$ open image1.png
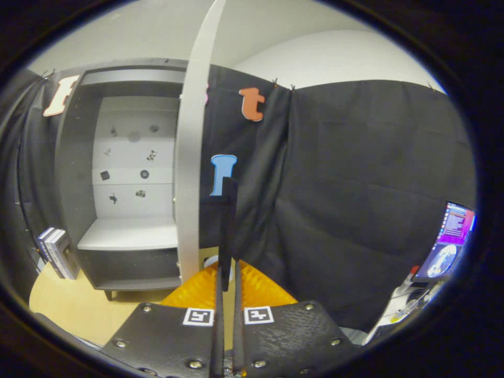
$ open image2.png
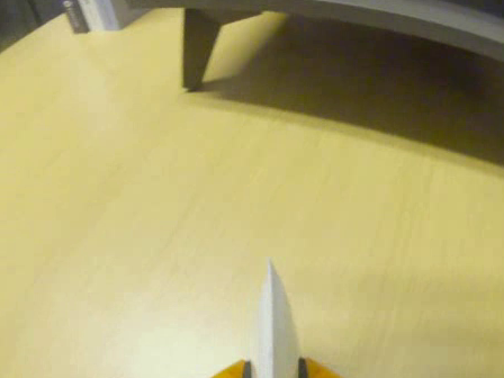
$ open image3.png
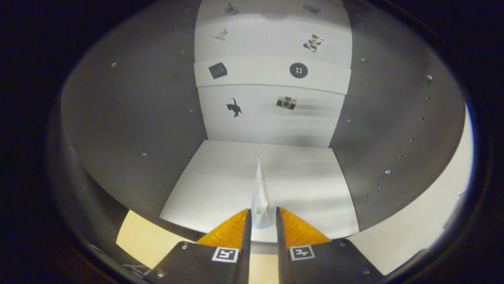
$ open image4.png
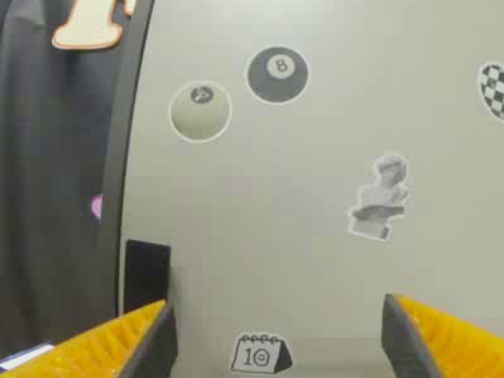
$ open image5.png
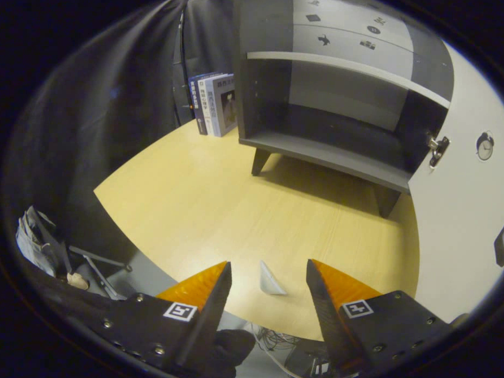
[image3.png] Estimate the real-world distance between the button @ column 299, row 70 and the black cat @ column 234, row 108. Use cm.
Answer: That's roughly 17.7 centimeters.
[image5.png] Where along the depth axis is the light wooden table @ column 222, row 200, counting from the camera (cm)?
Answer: Roughly 39.1 centimeters.
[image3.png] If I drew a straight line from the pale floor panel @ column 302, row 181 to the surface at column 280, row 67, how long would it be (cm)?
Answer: It's about 26.7 centimeters.
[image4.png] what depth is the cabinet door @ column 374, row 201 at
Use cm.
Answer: The camera is 24.9 centimeters from the cabinet door @ column 374, row 201.
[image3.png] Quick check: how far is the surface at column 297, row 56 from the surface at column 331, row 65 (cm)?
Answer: About 7.6 centimeters.
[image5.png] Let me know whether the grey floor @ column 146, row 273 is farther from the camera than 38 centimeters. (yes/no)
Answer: Yes
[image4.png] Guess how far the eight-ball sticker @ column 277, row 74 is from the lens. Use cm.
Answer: 26.2 centimeters or so.
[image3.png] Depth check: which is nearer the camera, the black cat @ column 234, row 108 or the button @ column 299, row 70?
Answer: I'd say the button.
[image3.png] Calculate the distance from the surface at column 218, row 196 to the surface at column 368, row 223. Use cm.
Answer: I'd say 25.5 centimeters.
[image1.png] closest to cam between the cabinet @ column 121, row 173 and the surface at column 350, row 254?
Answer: That would be the cabinet @ column 121, row 173.
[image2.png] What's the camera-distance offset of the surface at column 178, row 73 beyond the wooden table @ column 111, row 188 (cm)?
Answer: Approximately 9.2 centimeters.
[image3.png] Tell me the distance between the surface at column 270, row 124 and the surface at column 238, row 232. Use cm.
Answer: That's roughly 29.4 centimeters.
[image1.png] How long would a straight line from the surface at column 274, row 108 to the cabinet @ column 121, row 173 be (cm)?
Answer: Roughly 104.9 centimeters in a straight line.
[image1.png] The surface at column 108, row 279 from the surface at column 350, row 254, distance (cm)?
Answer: It's about 110.7 centimeters.
